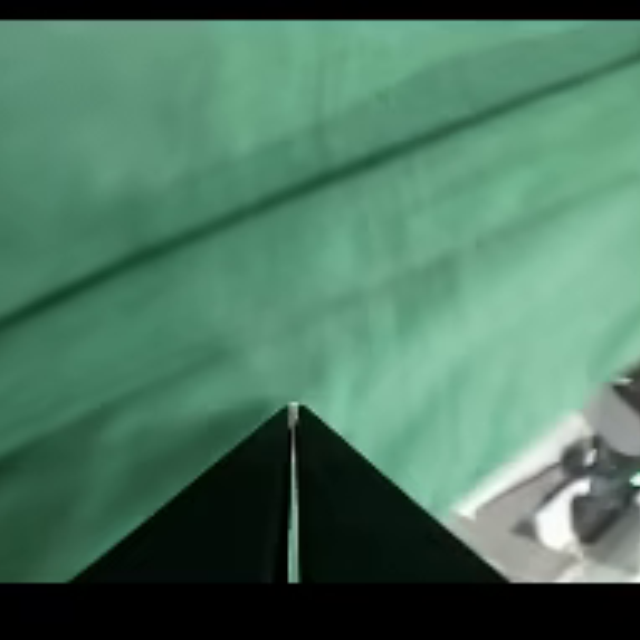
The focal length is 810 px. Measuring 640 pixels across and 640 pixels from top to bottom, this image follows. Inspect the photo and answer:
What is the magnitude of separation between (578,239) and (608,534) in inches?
7.84

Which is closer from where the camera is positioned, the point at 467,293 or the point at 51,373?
the point at 51,373

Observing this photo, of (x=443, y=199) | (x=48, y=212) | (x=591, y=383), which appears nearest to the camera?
(x=48, y=212)

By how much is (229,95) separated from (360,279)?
0.075 meters

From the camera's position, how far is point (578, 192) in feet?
0.967

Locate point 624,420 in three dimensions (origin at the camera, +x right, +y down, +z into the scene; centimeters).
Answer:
(14.7, 4.9, 39.5)

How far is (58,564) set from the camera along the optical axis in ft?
0.724

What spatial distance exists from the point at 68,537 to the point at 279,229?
0.337 feet

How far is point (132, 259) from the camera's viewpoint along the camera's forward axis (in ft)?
0.643

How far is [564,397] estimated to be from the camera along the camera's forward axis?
0.346 meters

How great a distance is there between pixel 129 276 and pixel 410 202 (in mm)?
92

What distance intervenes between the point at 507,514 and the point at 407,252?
0.164m

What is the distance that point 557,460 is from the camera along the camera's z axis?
37.2cm

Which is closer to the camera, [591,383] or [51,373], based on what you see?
[51,373]

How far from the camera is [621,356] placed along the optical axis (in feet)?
1.187

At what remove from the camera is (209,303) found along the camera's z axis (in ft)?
0.706

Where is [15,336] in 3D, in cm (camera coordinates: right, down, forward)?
(-7.1, 0.4, 18.6)

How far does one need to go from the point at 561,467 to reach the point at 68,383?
0.253 metres

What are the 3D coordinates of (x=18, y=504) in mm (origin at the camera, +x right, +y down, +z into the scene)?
(-78, 48, 205)

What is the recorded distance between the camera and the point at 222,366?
227 millimetres

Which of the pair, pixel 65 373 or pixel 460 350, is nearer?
pixel 65 373

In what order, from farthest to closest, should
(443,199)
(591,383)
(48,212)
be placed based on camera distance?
(591,383)
(443,199)
(48,212)

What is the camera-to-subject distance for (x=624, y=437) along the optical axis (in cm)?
40.3
